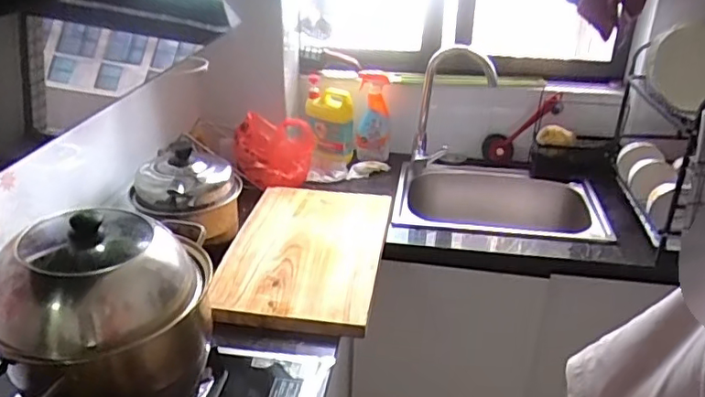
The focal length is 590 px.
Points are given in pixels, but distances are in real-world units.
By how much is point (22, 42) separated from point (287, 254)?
1722 millimetres

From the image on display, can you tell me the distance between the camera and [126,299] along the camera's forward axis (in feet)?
2.319

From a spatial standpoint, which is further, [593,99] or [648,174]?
[593,99]

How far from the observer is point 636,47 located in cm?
162.2

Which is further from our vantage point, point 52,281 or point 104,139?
point 104,139

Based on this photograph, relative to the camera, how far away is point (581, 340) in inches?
59.74

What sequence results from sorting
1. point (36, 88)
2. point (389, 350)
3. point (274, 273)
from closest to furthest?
point (274, 273), point (389, 350), point (36, 88)

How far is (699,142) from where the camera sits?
1159 mm

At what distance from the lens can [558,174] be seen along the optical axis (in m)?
1.728

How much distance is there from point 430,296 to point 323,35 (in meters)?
0.838

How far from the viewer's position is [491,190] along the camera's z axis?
1743 mm

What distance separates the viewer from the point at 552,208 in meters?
1.690

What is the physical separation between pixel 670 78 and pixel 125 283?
4.672ft

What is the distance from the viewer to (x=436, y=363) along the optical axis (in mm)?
1627

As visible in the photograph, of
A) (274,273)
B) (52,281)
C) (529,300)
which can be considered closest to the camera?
(52,281)

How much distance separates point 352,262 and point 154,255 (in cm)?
56.4

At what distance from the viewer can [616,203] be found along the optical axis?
5.028ft

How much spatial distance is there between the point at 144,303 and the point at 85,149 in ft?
2.217

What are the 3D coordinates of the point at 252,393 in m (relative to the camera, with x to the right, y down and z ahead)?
(-0.163, 0.318, 0.952)

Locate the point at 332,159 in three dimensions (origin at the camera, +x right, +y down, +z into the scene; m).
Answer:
(-0.056, -0.112, 1.680)

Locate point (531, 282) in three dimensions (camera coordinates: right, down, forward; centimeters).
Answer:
(43.5, 20.4, 142.6)

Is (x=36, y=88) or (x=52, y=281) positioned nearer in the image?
(x=52, y=281)

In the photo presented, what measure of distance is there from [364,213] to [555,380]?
71.2cm
